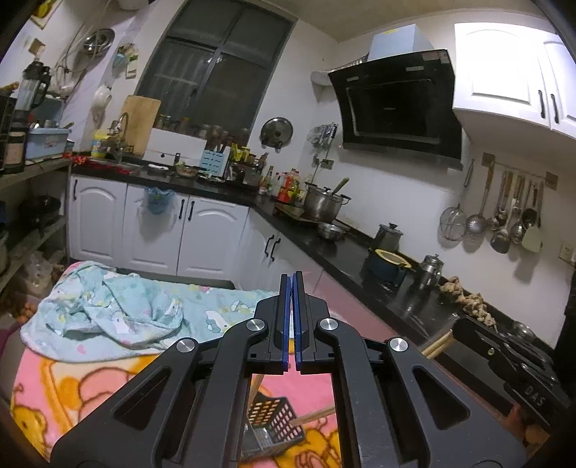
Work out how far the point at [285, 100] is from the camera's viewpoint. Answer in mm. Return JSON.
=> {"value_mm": 1820}
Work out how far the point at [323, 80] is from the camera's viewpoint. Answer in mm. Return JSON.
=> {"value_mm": 1730}
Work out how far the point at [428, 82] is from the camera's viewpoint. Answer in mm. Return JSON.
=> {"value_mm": 707}
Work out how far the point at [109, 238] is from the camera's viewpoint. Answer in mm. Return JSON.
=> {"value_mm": 1062}
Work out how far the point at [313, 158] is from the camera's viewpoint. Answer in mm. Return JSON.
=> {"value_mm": 1880}
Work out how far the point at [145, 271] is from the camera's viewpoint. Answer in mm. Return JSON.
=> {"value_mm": 1266}
